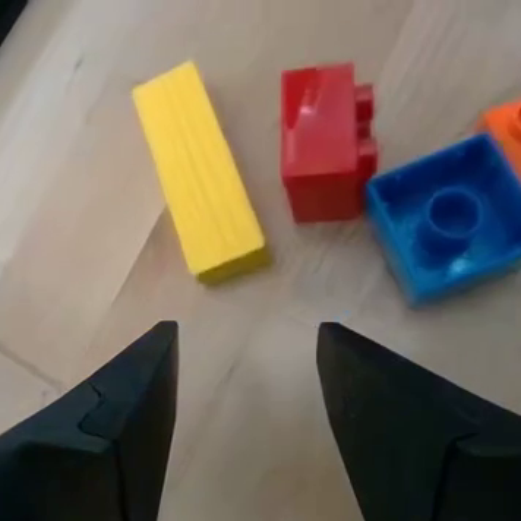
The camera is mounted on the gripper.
If you measured the red block at pixel (325,144) with a tape, what would you get along its longest side? Tell me briefly. -> That's around 4.1 cm.
Hey, how wide's the red block at pixel (325,144)? Tell me briefly. -> About 2.2 cm.
Which one's further back, the blue block at pixel (457,233) or the yellow bar at pixel (199,173)? Tell me briefly. -> The yellow bar is further.
